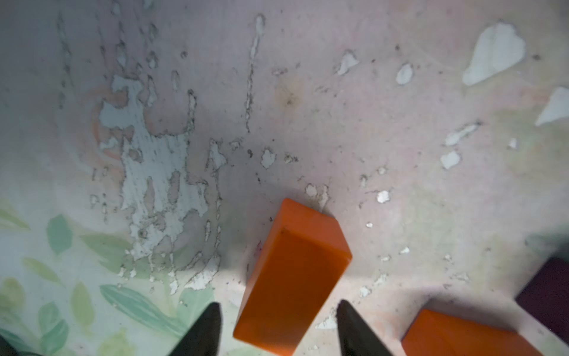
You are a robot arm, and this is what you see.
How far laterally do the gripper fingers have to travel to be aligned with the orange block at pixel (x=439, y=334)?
8.0 centimeters right
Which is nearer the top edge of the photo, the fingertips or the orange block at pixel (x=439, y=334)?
the fingertips
